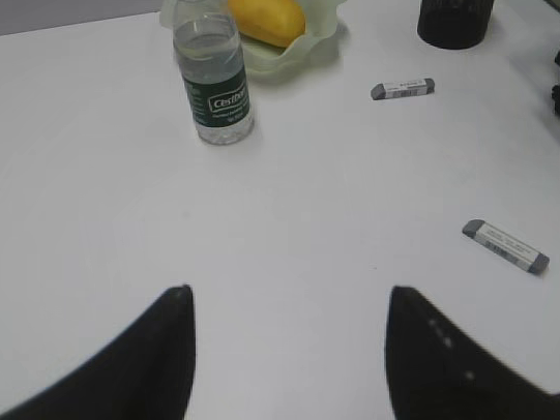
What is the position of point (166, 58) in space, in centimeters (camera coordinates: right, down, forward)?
(-13.6, -18.2, 60.3)

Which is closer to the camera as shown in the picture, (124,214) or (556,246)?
(556,246)

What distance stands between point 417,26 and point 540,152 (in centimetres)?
23.1

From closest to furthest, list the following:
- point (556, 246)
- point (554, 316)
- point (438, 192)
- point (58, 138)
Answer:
point (554, 316) → point (556, 246) → point (438, 192) → point (58, 138)

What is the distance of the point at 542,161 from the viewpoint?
469mm

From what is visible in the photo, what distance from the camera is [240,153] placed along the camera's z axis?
0.496m

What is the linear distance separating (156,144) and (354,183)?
202mm

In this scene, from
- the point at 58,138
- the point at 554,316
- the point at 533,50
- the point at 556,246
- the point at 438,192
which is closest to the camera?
the point at 554,316

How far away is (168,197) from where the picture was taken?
18.36 inches

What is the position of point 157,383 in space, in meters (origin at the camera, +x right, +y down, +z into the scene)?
(-0.022, 0.031, 0.093)

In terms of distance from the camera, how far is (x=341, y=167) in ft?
1.570

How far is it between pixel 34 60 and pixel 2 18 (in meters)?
0.082

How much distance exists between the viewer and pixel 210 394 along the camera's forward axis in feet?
1.160

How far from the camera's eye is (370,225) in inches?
17.11

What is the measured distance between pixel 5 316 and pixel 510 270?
391mm

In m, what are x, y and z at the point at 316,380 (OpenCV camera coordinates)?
(0.025, 0.116, 0.356)

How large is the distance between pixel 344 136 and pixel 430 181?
0.096 metres

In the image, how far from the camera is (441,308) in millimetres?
384

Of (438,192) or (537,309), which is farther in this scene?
(438,192)

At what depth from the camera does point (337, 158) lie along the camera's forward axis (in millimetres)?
485

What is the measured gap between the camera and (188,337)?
0.115 metres

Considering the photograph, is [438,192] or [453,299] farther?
[438,192]

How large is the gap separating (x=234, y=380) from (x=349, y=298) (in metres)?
0.104
